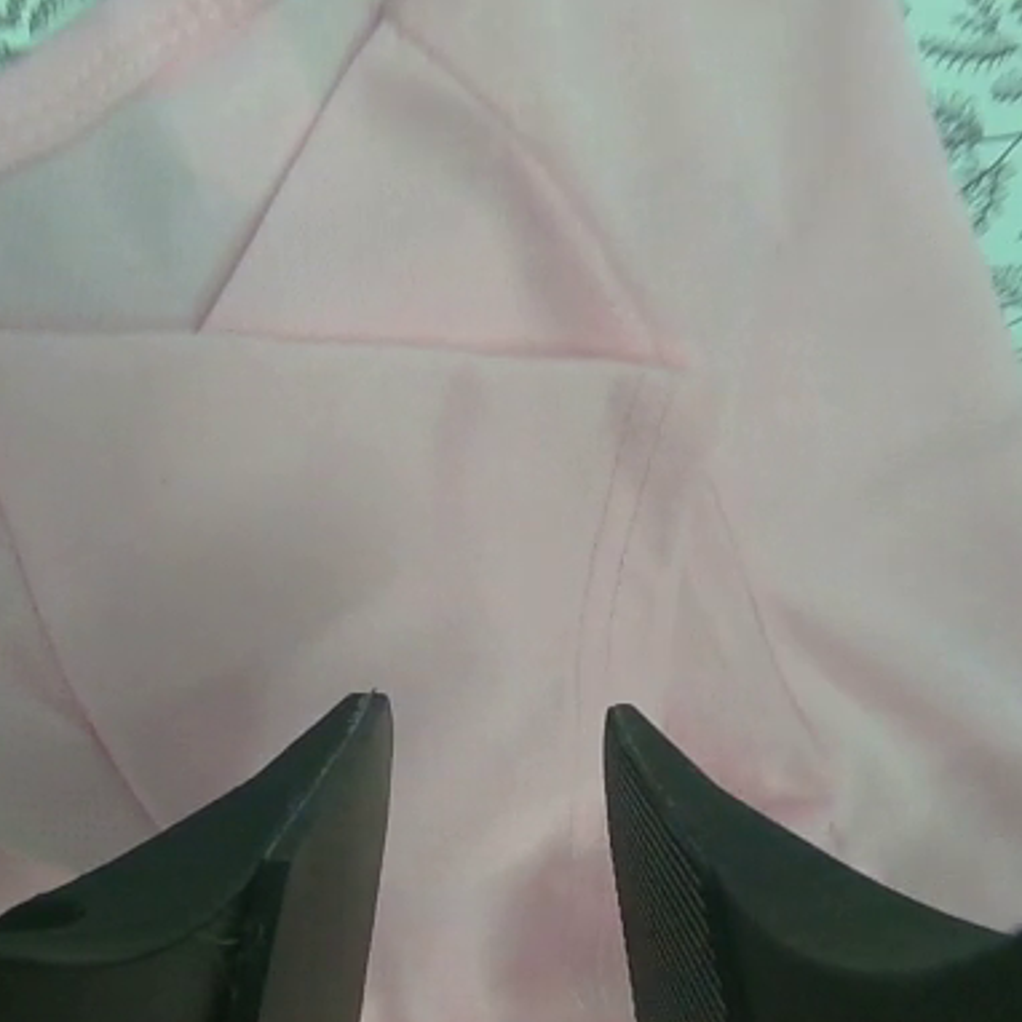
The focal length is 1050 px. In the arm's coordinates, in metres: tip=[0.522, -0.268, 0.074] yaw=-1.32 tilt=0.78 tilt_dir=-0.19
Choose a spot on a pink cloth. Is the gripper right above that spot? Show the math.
Pink cloth: at (485, 333)
Where the gripper would land: (377, 639)
Error right in the picture ~ 0.021 m
Error up in the picture ~ 0.057 m
Picture right, in the arm's axes = (cos(yaw), sin(yaw)) = (cos(-1.32), sin(-1.32)) = (0.248, -0.969)
Picture up, in the arm's axes = (-sin(yaw), cos(yaw)) = (0.969, 0.248)
Move = error right * picture right + error up * picture up = 0.021 * (0.248, -0.969) + 0.057 * (0.969, 0.248) = (0.060, -0.006) m
New position = tip + move = (0.522, -0.268) + (0.060, -0.006) = (0.582, -0.274) m
Length of the move = sqrt(0.060**2 + (-0.006)**2) = 0.060 m
Lined up (within 0.02 m)? 0.060 >= 0.02, so no
